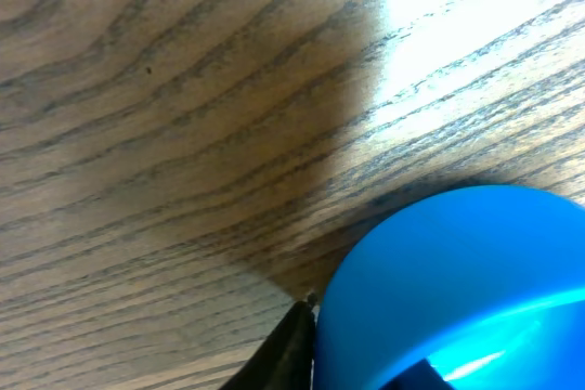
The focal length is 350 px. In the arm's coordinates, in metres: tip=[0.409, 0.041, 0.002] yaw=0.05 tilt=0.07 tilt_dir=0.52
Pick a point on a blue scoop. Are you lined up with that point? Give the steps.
Blue scoop: pixel (496, 290)
Where the gripper would land: (339, 295)
Offset right in the image: about 0.024 m
Offset up in the image: about 0.034 m
Image right, in the arm's axes = (cos(yaw), sin(yaw)) = (cos(0.05), sin(0.05)) = (0.999, 0.050)
Image up, in the arm's axes = (-sin(yaw), cos(yaw)) = (-0.050, 0.999)
Move = offset right * image right + offset up * image up = 0.024 * (0.999, 0.050) + 0.034 * (-0.050, 0.999) = (0.022, 0.035) m
Target = tip + move = (0.409, 0.041) + (0.022, 0.035) = (0.431, 0.076) m
Length of the move = sqrt(0.022^2 + 0.035^2) = 0.041 m
Lined up (within 0.02 m)? 0.041 >= 0.02, so no
